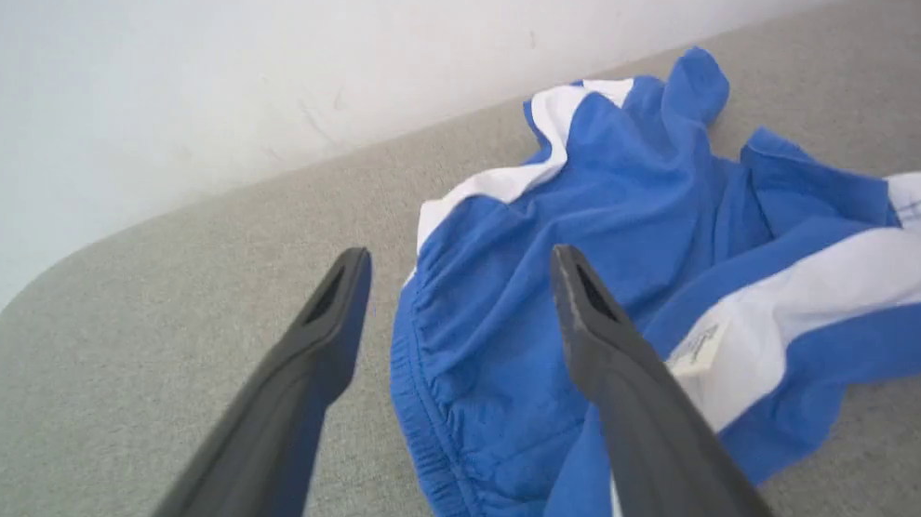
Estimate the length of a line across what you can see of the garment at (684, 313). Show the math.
Actual span ≈ 23.9 cm
Opposite edges: (559, 87), (772, 473)
Span in the image = sqrt((772 - 559)^2 + (473 - 87)^2) = 441 px
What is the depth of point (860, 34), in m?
0.355
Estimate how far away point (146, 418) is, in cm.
23.4
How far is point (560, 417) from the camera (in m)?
0.185
